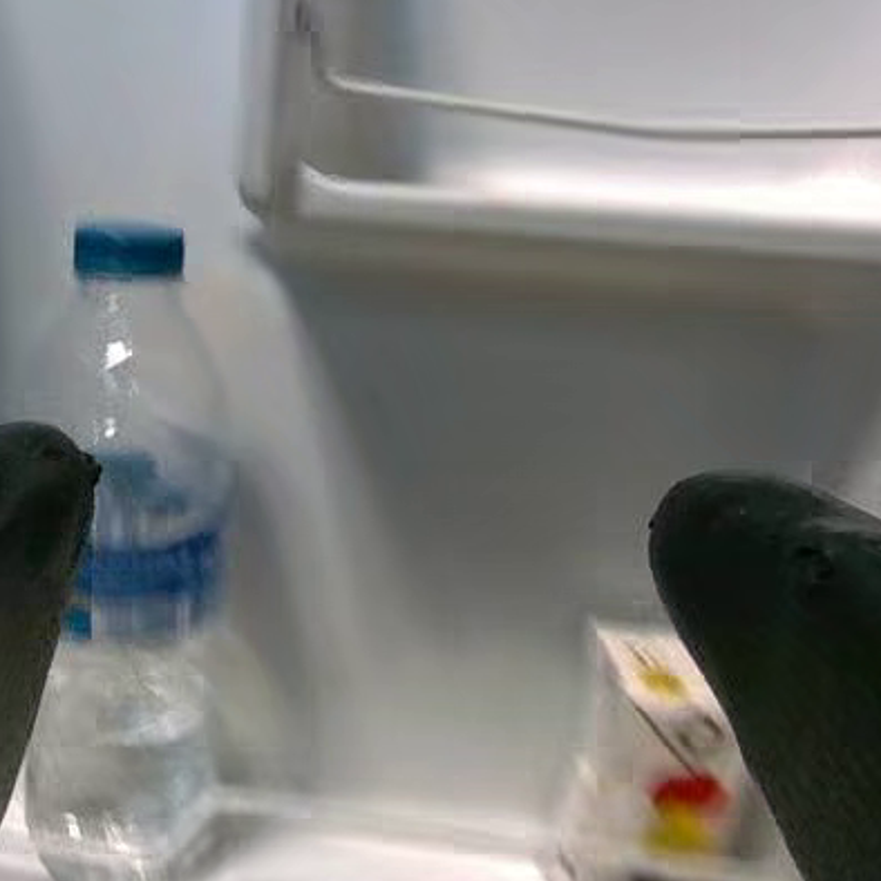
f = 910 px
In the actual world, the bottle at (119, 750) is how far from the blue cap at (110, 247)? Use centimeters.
16.0
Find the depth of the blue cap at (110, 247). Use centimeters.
26.3
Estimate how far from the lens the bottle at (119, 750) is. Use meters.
0.293
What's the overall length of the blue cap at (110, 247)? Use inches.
1.2
